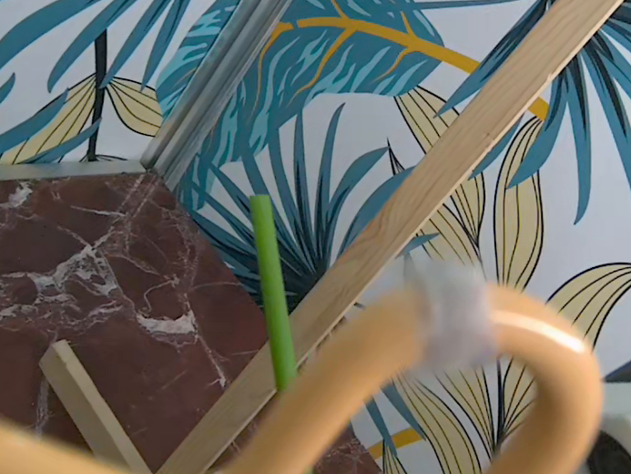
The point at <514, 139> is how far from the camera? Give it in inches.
23.6in
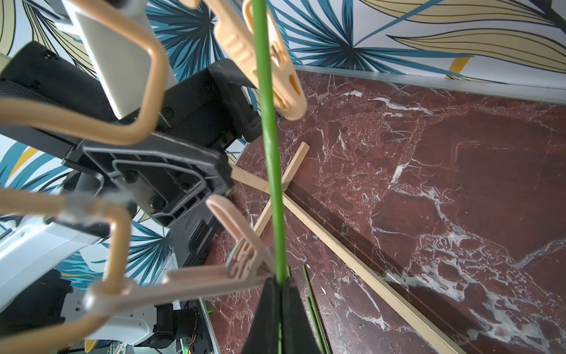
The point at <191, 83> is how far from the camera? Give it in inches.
5.8in
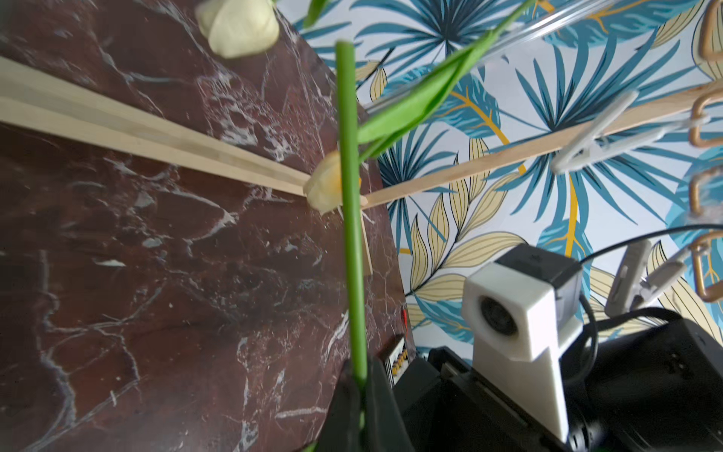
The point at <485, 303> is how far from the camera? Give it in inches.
4.7in
